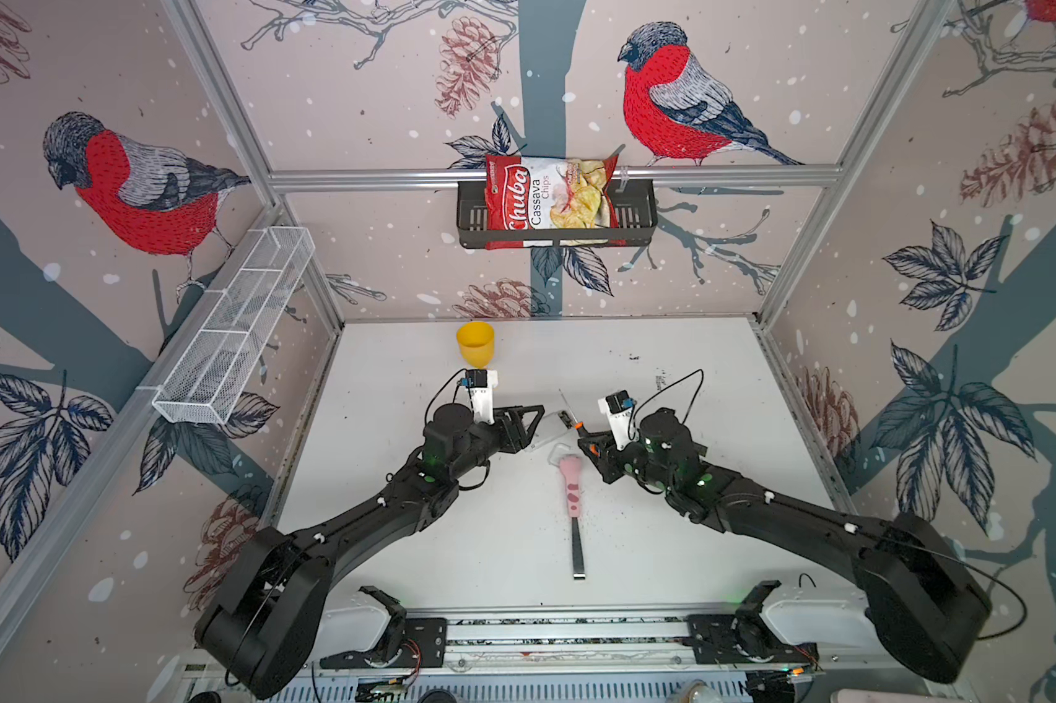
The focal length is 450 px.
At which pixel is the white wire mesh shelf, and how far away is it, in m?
(268, 260), 0.919 m
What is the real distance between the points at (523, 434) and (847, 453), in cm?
73.8
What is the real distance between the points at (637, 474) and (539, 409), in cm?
19.2
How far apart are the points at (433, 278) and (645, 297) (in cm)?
57.4
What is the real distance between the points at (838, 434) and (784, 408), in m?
0.117
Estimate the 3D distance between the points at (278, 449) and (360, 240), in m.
0.520
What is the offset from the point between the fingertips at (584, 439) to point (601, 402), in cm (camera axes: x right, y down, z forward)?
1.8, -7.7, -8.0
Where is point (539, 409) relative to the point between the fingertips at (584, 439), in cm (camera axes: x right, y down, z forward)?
-8.5, -6.2, -6.0
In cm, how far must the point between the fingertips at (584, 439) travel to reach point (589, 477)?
14.2
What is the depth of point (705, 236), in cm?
109.7
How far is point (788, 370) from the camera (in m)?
1.178
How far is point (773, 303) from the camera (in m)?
1.221
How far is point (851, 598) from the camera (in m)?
0.520
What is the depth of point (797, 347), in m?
1.138
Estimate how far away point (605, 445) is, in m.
0.757
